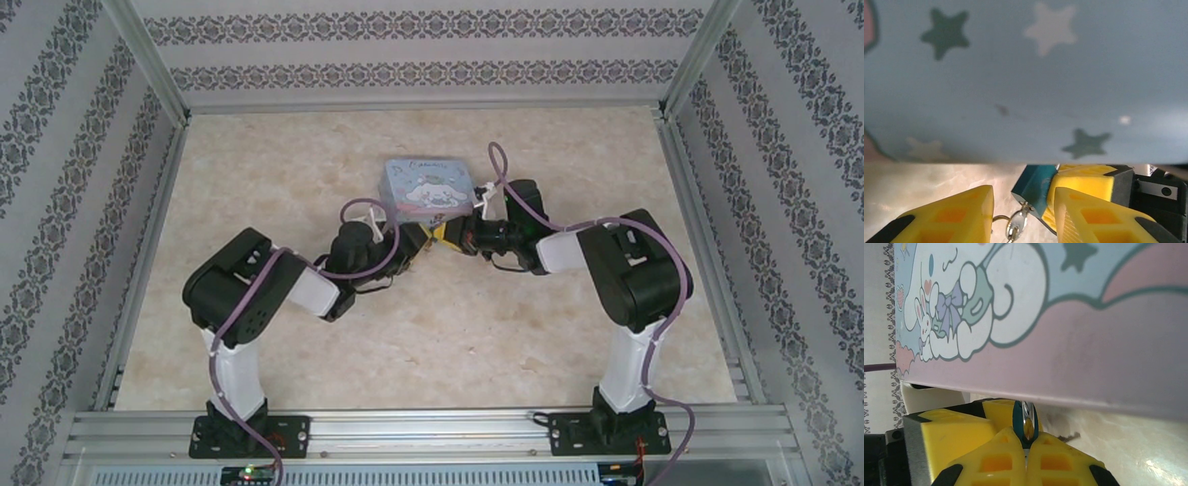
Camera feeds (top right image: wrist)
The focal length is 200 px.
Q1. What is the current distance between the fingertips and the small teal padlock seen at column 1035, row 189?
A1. 0.7 centimeters

